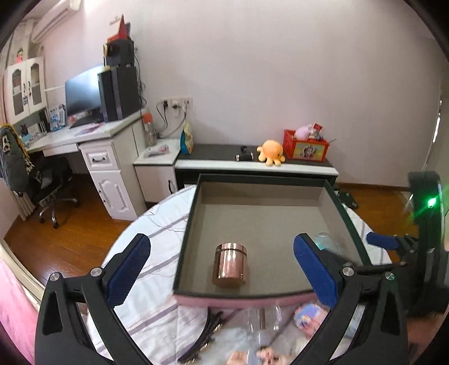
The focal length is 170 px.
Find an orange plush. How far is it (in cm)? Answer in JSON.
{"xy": [271, 153], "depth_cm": 110.3}
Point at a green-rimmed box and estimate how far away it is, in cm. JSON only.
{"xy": [261, 178], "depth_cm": 34.9}
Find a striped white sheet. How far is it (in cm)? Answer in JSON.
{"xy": [151, 281], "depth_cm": 21.5}
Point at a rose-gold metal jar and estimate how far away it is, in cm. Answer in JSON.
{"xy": [231, 265], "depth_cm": 19.8}
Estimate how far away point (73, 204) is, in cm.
129.2
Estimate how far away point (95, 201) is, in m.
1.36
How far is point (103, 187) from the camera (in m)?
1.01
